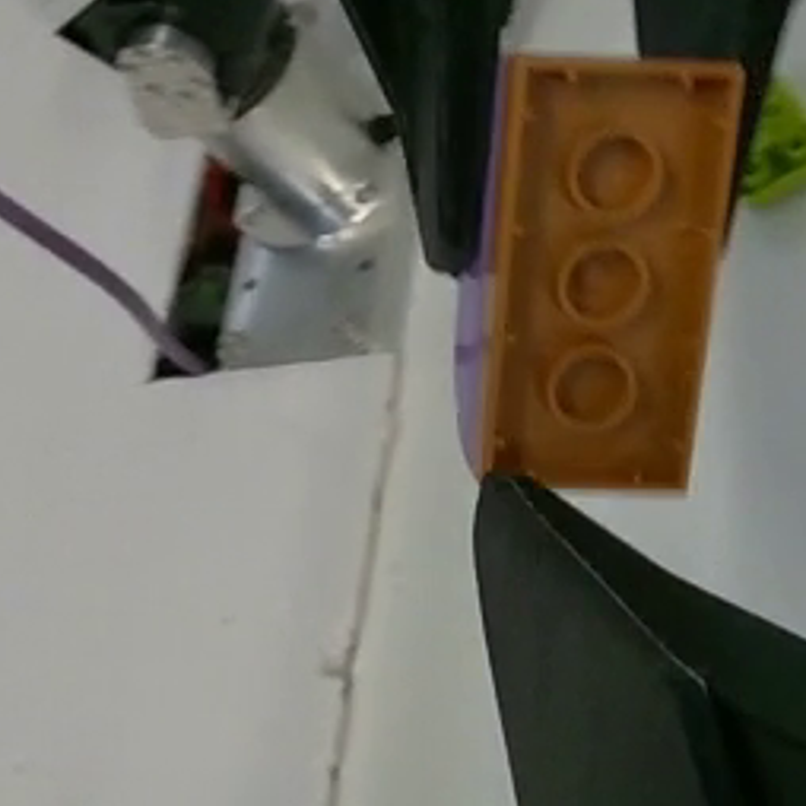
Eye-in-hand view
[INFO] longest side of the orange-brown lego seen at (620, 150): 6 centimeters
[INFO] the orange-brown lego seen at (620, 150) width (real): 3 centimeters
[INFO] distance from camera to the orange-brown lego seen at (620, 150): 18 centimeters
